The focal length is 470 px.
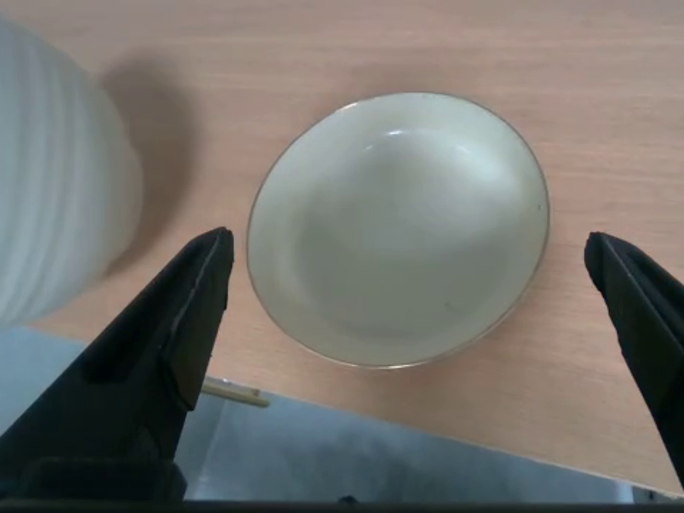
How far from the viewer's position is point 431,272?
0.233 metres

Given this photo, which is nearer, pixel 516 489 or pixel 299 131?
pixel 299 131

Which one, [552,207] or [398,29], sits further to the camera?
[398,29]

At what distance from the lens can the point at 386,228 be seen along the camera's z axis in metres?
0.252

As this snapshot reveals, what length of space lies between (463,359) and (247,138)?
203 mm

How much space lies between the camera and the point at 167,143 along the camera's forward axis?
0.338 metres

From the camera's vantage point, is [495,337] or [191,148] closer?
[495,337]

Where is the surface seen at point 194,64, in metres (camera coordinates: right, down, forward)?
(-0.114, -0.150, 0.375)

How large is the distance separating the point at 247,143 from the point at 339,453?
31.86 inches

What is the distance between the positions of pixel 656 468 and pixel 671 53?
0.740 ft

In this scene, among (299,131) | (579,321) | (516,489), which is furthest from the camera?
(516,489)

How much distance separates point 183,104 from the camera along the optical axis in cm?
35.5

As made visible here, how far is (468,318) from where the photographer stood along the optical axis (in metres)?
0.215

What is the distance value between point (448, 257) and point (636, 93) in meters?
0.143

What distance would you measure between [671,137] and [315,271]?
7.81 inches

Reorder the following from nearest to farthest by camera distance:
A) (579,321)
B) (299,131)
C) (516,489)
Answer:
(579,321), (299,131), (516,489)

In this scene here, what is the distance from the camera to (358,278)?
0.243 meters

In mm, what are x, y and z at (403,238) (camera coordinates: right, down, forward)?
(33, -10, 247)

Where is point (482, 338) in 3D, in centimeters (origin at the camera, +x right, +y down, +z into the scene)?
(6.4, 3.7, 20.9)

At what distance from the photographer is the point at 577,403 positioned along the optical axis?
0.611 ft

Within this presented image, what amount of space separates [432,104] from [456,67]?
58 mm

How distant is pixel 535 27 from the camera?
0.291 m

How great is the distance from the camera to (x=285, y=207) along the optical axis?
27.4 centimetres
